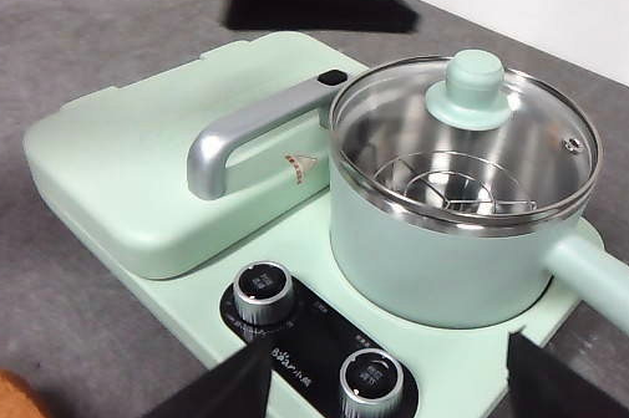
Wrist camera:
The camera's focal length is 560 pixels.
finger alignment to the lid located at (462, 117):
right 3.9 cm and up 1.3 cm
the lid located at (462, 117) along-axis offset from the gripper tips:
19.8 cm
